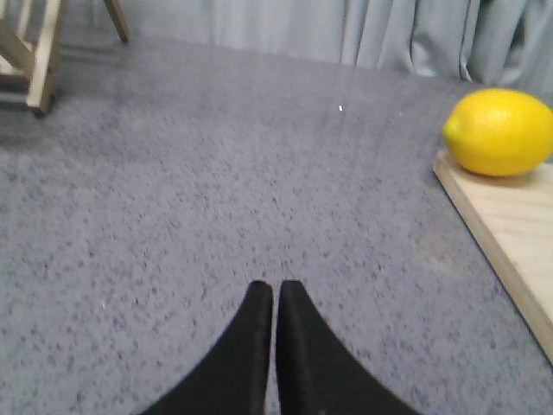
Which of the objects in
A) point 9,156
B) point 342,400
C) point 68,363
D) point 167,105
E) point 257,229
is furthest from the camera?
point 167,105

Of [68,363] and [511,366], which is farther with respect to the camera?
[511,366]

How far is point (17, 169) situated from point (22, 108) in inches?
4.49

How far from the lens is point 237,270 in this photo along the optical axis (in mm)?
246

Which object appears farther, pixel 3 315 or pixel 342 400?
pixel 3 315

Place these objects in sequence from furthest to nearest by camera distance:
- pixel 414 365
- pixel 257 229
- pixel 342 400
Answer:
pixel 257 229, pixel 414 365, pixel 342 400

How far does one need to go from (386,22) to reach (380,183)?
0.381m

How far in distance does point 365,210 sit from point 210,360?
254 mm

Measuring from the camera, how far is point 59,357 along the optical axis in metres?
0.187

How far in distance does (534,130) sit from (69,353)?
0.324 meters

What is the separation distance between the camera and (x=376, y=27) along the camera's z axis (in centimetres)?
64.4

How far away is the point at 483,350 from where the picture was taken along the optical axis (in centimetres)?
21.8

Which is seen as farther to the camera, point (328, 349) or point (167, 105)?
point (167, 105)

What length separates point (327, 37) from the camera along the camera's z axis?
65.8cm

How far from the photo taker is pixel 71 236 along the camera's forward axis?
0.832 feet

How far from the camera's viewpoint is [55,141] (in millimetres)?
350

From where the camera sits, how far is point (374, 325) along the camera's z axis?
223mm

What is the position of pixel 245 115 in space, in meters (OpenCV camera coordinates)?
(-0.033, -0.079, 0.449)

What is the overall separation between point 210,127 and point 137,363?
26.2 centimetres

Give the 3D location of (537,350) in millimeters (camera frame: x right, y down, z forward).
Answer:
(135, 83, 223)

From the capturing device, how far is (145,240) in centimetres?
25.8

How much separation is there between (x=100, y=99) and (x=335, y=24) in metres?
0.378

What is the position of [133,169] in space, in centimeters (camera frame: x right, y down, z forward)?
(-11.0, -1.6, 32.6)
